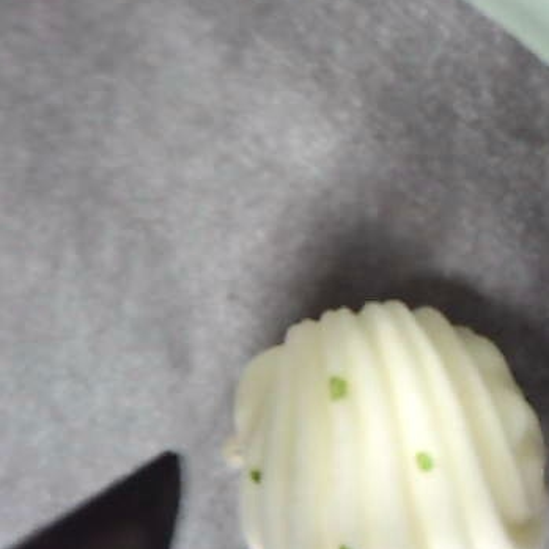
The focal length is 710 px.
To bring the jaws onto the white ridged bun at pixel (389, 471) vertically in the wrist view, the gripper should travel 0.012 meters up.
